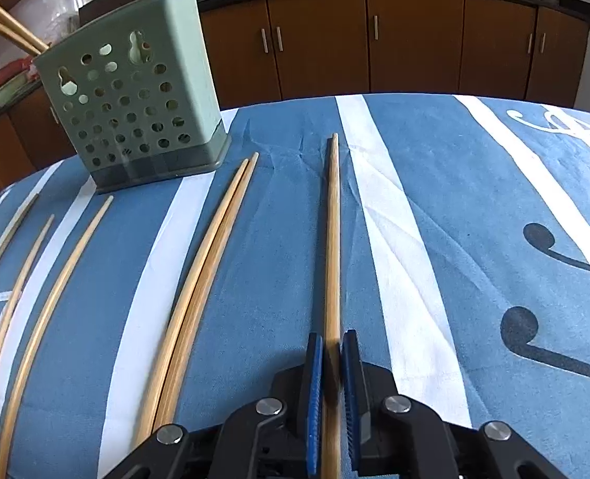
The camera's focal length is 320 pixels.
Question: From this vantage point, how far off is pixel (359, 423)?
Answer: Close to 6.7 centimeters.

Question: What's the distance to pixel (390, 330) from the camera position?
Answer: Somewhere near 12.8 centimeters.

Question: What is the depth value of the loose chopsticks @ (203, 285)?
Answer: Estimated at 15.6 centimeters.

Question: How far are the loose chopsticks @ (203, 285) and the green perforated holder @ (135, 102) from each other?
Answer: Close to 14.6 centimeters.

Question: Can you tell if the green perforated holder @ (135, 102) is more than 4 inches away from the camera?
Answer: Yep.

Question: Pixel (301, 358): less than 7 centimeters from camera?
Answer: Nope.

